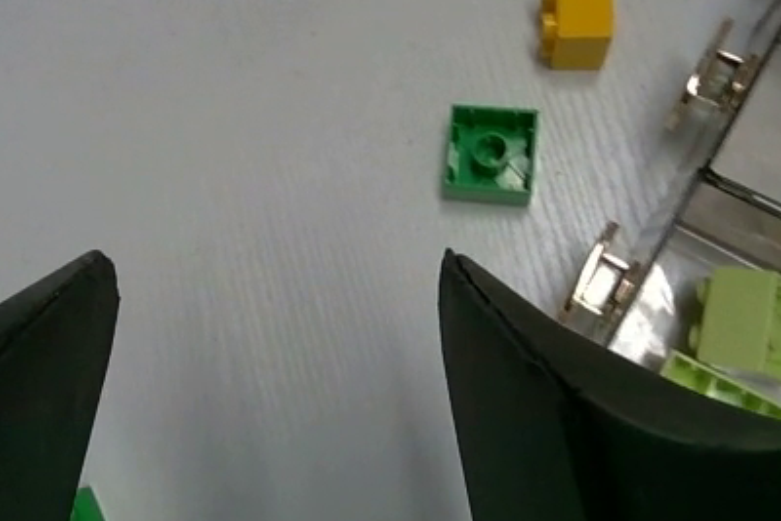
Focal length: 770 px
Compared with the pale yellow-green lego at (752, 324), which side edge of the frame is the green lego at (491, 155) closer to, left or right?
left

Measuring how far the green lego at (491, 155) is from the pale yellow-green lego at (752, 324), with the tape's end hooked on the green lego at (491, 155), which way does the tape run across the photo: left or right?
right

